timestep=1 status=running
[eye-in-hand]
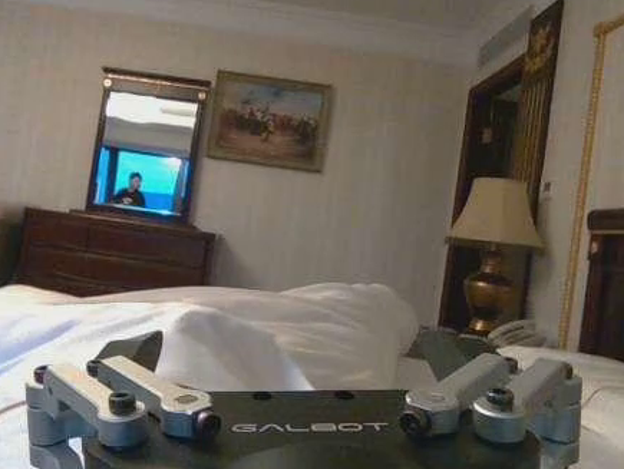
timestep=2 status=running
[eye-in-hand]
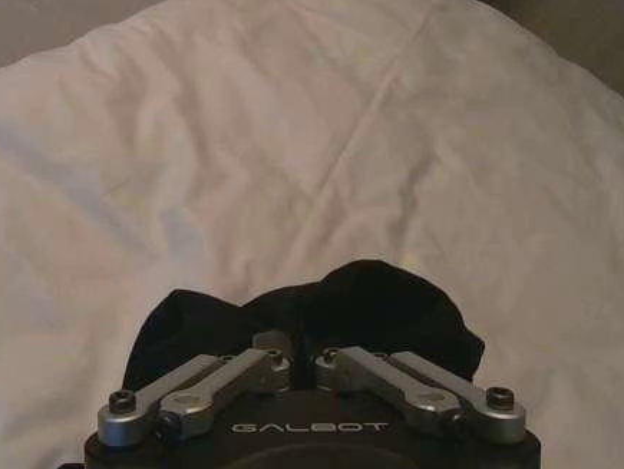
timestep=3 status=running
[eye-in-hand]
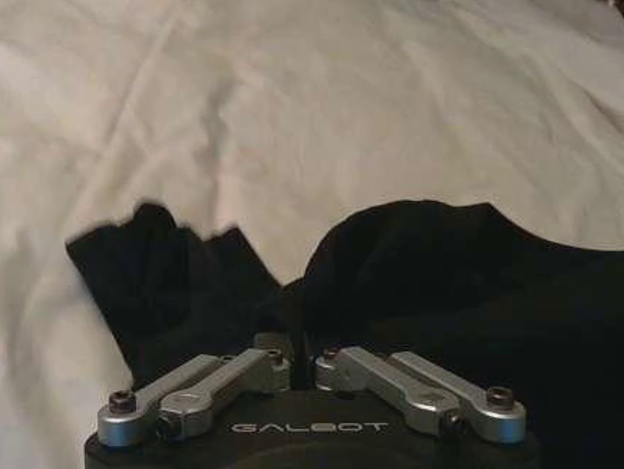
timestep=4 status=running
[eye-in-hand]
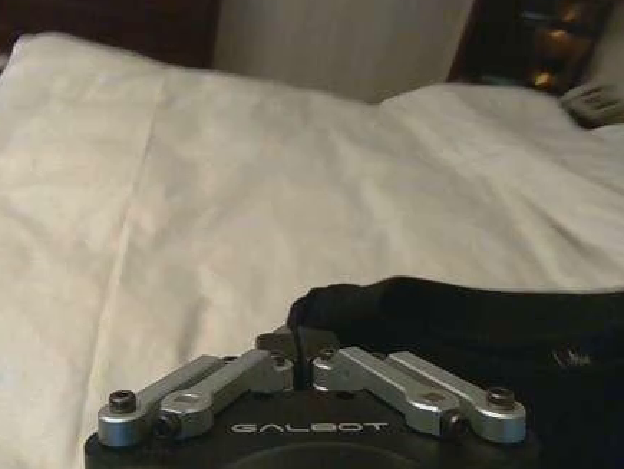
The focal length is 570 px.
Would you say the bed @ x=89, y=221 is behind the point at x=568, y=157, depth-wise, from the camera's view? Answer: no
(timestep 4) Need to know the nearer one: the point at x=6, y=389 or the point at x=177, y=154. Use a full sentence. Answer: Between the point at x=6, y=389 and the point at x=177, y=154, the one more in the foreground is the point at x=6, y=389.
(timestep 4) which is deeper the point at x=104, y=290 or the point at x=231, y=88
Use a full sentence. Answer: Of the point at x=104, y=290 and the point at x=231, y=88, the one with the larger depth is the point at x=231, y=88.
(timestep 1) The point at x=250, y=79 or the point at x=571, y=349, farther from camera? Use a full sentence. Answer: Of the point at x=250, y=79 and the point at x=571, y=349, the one sitting further away is the point at x=250, y=79.
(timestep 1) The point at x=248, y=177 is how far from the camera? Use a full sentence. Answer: The camera is separated from the point at x=248, y=177 by 3.78 m.
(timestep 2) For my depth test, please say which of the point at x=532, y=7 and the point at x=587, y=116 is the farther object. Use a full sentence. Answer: In terms of distance to the camera, between the point at x=532, y=7 and the point at x=587, y=116 the larger belongs to the point at x=532, y=7.
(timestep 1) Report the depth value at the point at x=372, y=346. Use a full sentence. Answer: The point at x=372, y=346 sits 1.18 m from the camera.
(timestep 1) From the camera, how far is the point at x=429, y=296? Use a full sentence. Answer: The picture puts the point at x=429, y=296 at a depth of 3.89 m.
